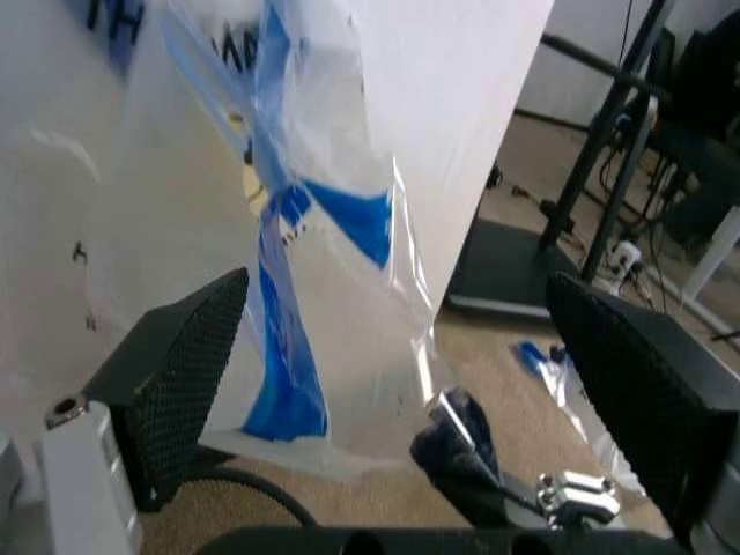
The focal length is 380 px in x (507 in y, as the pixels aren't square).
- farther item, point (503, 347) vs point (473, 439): point (503, 347)
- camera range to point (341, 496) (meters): 0.628
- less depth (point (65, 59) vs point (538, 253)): point (65, 59)
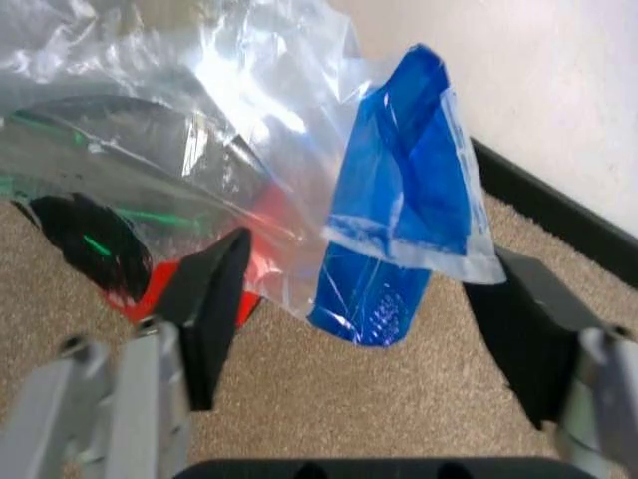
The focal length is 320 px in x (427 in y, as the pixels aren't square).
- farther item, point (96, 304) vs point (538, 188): point (538, 188)
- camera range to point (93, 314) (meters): 0.339
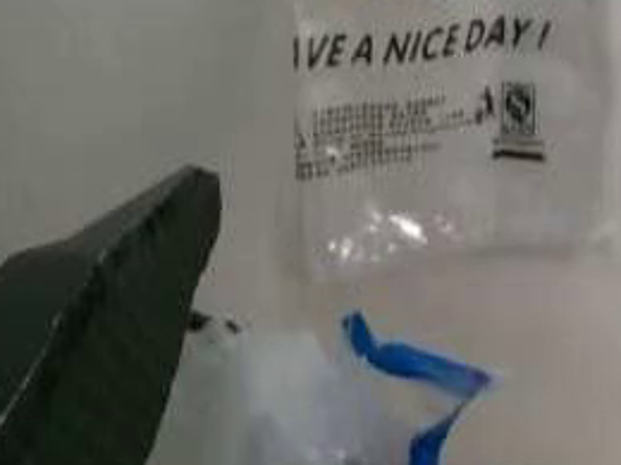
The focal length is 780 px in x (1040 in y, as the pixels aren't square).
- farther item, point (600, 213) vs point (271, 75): point (271, 75)
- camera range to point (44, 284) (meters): 0.091
